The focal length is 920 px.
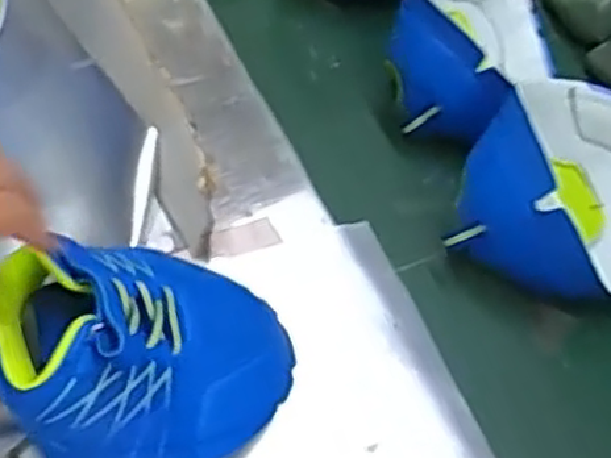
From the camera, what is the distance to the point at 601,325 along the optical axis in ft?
2.058

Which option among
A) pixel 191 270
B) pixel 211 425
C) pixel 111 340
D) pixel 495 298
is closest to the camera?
pixel 111 340

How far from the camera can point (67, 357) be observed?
1.462 feet

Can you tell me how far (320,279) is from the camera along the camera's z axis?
592mm

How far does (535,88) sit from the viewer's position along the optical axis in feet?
2.117

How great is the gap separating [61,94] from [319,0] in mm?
247

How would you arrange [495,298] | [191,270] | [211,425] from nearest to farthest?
[211,425]
[191,270]
[495,298]

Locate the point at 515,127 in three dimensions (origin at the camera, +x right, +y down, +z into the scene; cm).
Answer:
(13.8, -6.7, 61.0)

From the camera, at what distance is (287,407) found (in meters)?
0.542

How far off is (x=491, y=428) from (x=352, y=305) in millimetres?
114

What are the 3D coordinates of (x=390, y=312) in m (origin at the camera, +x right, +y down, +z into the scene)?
(0.053, 0.053, 0.588)

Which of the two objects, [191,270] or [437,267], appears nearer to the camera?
[191,270]

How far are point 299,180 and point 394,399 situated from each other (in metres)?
0.171

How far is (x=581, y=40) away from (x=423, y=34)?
7.45 inches

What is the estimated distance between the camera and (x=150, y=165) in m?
0.599

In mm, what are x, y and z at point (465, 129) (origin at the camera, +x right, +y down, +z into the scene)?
(115, -72, 666)

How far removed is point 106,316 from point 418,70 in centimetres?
32.9

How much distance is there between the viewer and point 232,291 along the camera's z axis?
568 millimetres

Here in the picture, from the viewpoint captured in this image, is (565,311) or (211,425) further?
(565,311)

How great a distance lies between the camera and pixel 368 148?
0.703m

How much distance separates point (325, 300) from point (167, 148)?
141 millimetres

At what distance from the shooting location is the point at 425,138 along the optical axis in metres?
0.698

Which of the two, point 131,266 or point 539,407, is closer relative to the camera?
point 131,266
